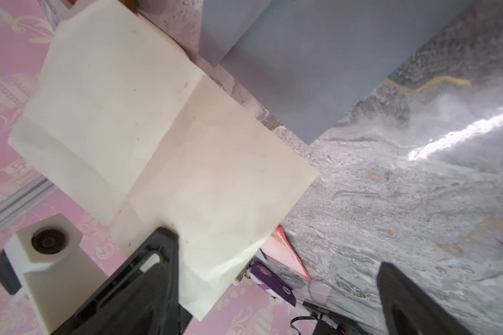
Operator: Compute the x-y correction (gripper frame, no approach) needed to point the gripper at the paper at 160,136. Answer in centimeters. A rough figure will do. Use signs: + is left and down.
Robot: 8, -3
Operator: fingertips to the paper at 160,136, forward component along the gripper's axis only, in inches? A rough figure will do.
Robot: 3
